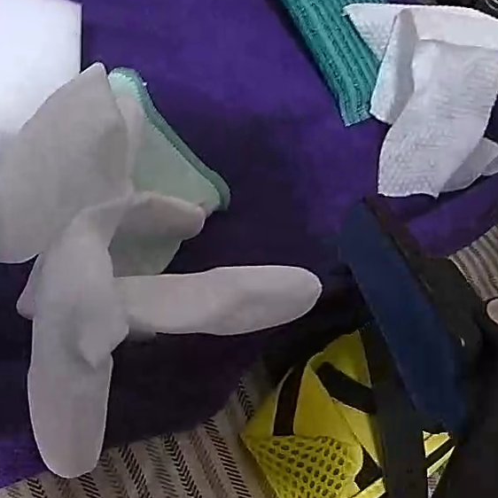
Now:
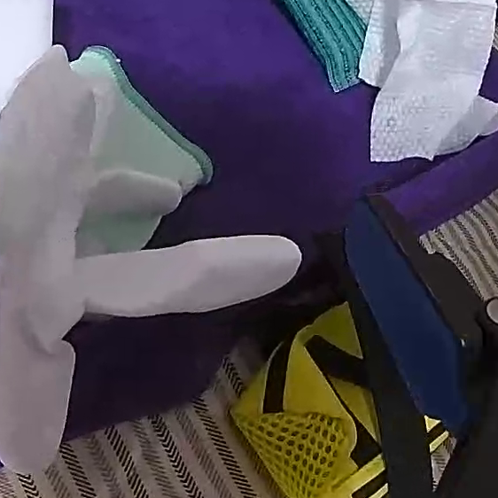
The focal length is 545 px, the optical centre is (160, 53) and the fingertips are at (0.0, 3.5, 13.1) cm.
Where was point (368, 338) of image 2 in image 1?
[373, 354]
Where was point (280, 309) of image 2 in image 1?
[297, 337]
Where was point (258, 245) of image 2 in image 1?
[286, 275]
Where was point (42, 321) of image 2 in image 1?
[88, 336]
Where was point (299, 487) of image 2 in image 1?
out of view
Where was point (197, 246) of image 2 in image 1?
[227, 273]
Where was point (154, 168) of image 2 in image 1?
[177, 192]
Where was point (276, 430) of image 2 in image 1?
[287, 452]
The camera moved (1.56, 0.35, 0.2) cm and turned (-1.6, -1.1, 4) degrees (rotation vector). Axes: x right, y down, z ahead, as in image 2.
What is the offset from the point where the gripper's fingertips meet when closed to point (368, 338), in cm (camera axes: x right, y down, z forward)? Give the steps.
Same point in image 1: (373, 354)
Lens distortion: too large to triangulate
Depth by eye ~ 14.2 cm
Right of the camera ~ 6.4 cm
Down from the camera ~ 8.7 cm
Offset = (right, down, depth) - fingertips = (6.4, 8.7, 14.2) - (0.0, 3.5, 13.1) = (6.4, 5.2, 1.1) cm
Between the fingers? no
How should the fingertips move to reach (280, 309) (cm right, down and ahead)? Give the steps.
Same point in image 1: (297, 337)
Lens distortion: too large to triangulate
Depth by eye ~ 17.5 cm
Right of the camera ~ 4.3 cm
Down from the camera ~ 9.1 cm
Offset = (right, down, depth) - fingertips = (4.3, 9.1, 17.5) - (0.0, 3.5, 13.1) = (4.3, 5.6, 4.4) cm
Between the fingers? no
